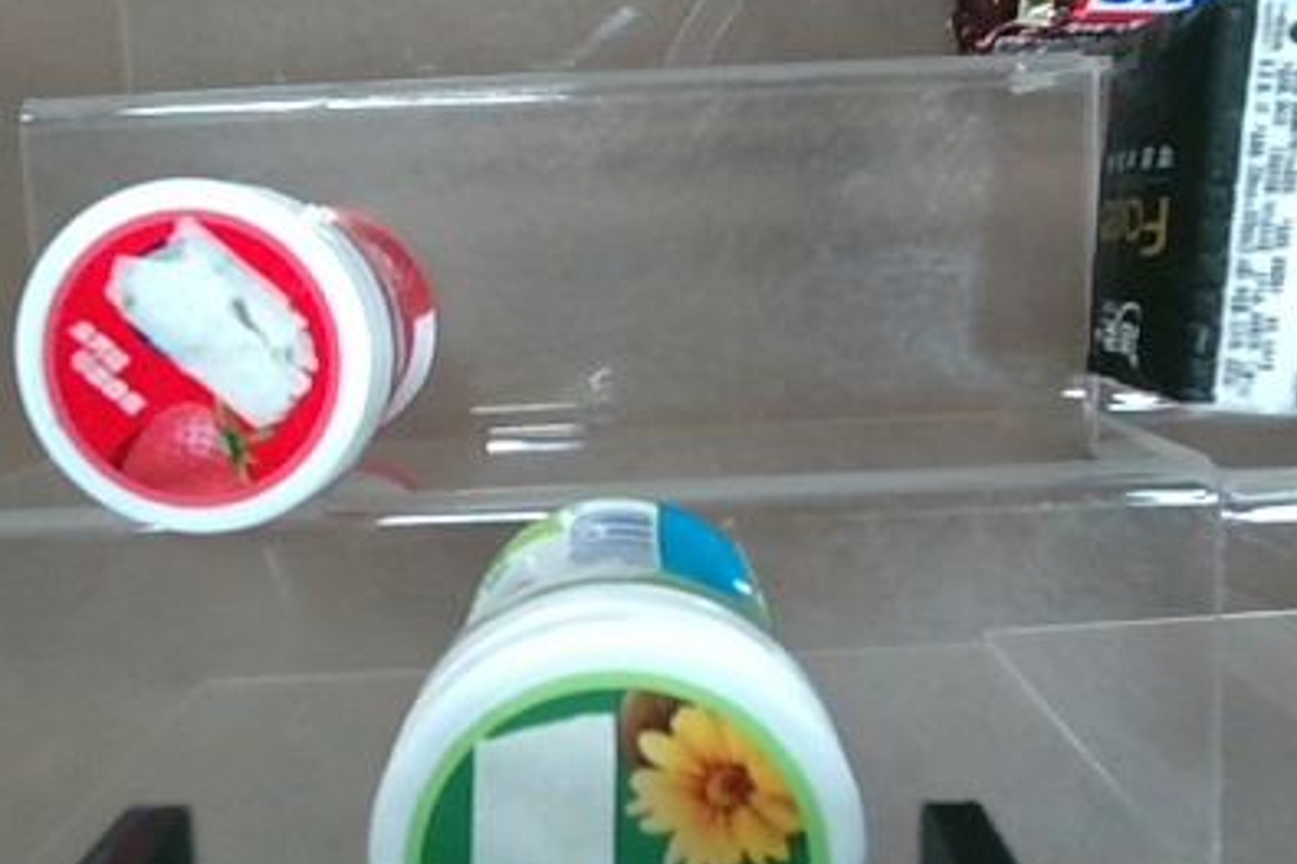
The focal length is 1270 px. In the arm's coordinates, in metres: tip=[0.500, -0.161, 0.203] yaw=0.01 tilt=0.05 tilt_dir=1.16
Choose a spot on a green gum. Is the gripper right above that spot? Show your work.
Green gum: pixel (618, 829)
Going straight down, the gripper lands at: (563, 821)
Offset right in the image ≈ 0.007 m
Offset up in the image ≈ 0.008 m
Image right, in the arm's axes = (cos(yaw), sin(yaw)) = (cos(0.01), sin(0.01)) = (1.000, 0.010)
Image up, in the arm's axes = (-sin(yaw), cos(yaw)) = (-0.010, 1.000)
Move = offset right × image right + offset up × image up = 0.007 × (1.000, 0.010) + 0.008 × (-0.010, 1.000) = (0.007, 0.008) m
Goal = tip + move = (0.500, -0.161) + (0.007, 0.008) = (0.507, -0.153) m
Length of the move = √(0.007² + 0.008²) = 0.011 m
Lined up (within 0.02 m)? 0.011 < 0.02, so yes
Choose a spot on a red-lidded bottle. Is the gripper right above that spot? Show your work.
Red-lidded bottle: pixel (218, 353)
Going straight down, the gripper lands at: (563, 821)
Offset right in the image ≈ -0.052 m
Offset up in the image ≈ 0.057 m
Image right, in the arm's axes = (cos(yaw), sin(yaw)) = (cos(0.01), sin(0.01)) = (1.000, 0.010)
Image up, in the arm's axes = (-sin(yaw), cos(yaw)) = (-0.010, 1.000)
Move = offset right × image right + offset up × image up = -0.052 × (1.000, 0.010) + 0.057 × (-0.010, 1.000) = (-0.053, 0.056) m
Goal = tip + move = (0.500, -0.161) + (-0.053, 0.056) = (0.447, -0.105) m
Length of the move = √((-0.053)² + 0.056²) = 0.077 m
Lined up (within 0.02 m)? 0.077 ≥ 0.02, so no
